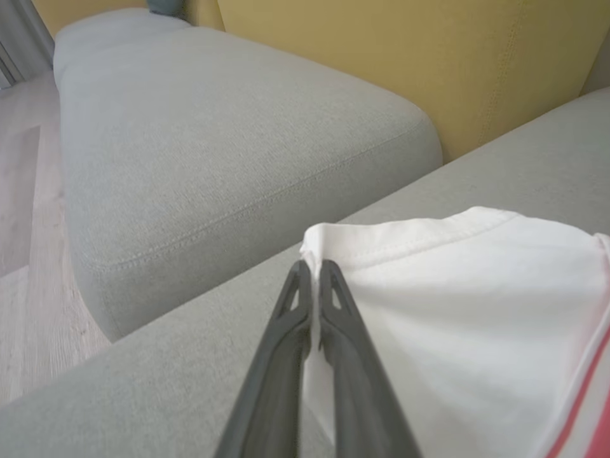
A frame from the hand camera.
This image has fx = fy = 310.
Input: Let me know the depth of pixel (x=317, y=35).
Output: 72.1 centimeters or so.
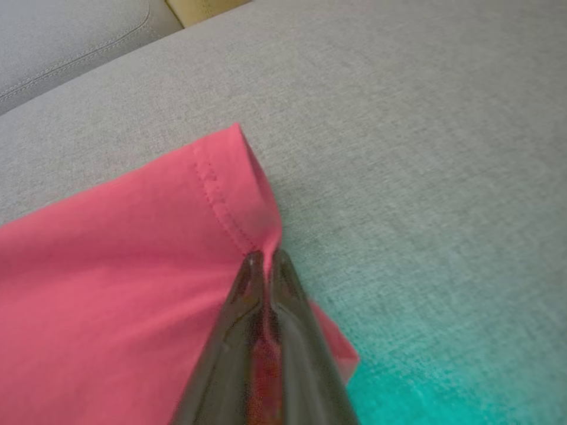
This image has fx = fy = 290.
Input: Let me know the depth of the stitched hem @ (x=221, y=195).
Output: 10.1 centimeters or so.
